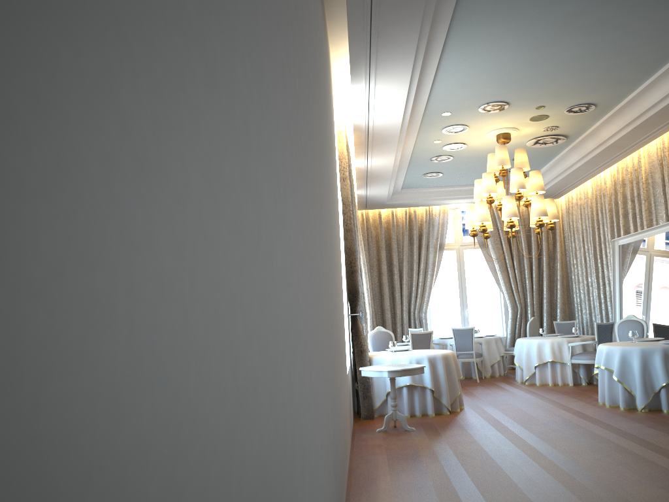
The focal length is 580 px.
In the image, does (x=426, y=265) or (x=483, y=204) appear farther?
(x=426, y=265)

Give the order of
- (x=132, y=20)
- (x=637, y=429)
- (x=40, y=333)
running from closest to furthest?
(x=40, y=333)
(x=132, y=20)
(x=637, y=429)

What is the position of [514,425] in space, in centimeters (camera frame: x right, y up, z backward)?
(218, -212, -701)

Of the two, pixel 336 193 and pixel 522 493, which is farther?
pixel 336 193

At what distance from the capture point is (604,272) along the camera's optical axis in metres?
12.0

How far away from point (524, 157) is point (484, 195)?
3.06 ft

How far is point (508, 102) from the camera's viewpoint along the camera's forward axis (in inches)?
324

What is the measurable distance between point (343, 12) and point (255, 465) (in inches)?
227

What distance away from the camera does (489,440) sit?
20.6ft

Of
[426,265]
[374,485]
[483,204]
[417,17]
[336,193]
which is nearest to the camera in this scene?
[374,485]

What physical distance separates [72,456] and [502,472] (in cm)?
517

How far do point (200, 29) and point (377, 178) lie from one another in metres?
10.5

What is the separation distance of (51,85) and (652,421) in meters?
7.85

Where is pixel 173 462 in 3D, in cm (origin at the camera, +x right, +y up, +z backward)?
(-17, -23, -63)

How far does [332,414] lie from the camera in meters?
3.47

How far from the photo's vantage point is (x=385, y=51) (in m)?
5.89

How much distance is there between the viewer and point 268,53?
155 centimetres

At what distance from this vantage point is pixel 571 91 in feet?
26.1

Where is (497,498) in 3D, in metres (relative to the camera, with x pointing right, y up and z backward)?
(1.21, -1.84, -4.32)

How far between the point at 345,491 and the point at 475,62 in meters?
4.97

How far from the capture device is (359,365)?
8146 mm

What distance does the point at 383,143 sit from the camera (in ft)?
29.5
